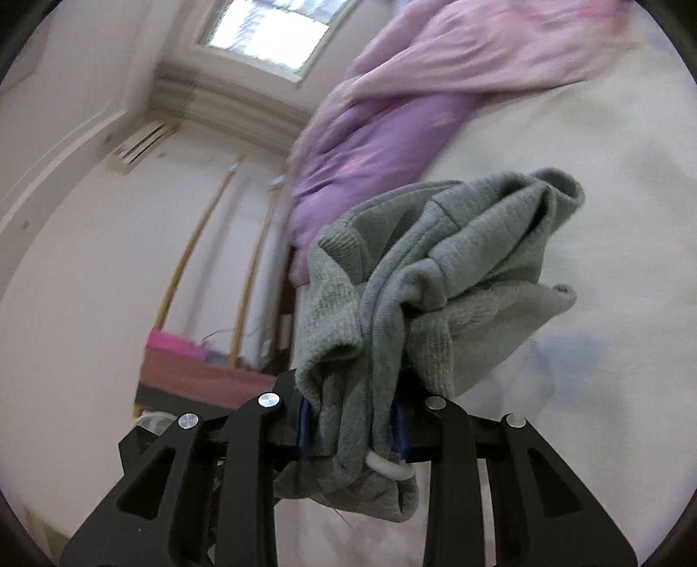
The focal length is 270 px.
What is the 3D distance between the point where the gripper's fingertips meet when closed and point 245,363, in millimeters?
1427

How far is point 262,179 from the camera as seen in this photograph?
2755 millimetres

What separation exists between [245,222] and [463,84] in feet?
7.430

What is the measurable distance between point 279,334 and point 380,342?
1.554m

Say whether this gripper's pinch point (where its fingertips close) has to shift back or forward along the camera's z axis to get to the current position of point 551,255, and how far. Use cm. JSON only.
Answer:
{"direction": "forward", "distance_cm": 12.3}

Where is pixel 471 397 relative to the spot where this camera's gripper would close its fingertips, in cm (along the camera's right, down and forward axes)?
(15.6, 10.7, 16.4)

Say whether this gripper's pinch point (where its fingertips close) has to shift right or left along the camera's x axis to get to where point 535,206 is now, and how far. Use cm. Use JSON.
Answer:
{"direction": "right", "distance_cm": 6.6}

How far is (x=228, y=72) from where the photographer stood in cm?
198.0

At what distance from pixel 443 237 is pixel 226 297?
1978 mm

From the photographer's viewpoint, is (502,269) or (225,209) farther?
(225,209)

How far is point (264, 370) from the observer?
142.9cm

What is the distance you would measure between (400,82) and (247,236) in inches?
80.15

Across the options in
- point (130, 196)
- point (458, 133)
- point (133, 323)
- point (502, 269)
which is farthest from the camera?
point (130, 196)

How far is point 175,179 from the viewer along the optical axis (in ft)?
6.827

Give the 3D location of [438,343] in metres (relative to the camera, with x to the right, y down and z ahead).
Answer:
(0.028, 0.018, 0.079)

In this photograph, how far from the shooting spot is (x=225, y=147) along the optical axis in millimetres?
2639

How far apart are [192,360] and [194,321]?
0.504 meters

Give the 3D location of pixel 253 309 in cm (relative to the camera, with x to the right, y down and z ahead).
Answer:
(-68.9, 18.2, 186.9)

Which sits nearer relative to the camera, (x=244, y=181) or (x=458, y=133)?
(x=458, y=133)

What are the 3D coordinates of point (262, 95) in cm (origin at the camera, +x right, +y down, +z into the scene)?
(-89.4, -197.2, 218.2)

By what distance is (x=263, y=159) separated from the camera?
2822 millimetres

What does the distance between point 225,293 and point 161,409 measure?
1035 millimetres

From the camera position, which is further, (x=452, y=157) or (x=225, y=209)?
(x=225, y=209)

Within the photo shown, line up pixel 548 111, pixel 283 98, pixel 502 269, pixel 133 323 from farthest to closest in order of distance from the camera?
pixel 283 98 > pixel 133 323 > pixel 548 111 > pixel 502 269

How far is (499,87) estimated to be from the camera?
0.336 meters

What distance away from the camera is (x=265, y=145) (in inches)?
104.87

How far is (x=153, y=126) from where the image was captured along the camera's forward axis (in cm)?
204.0
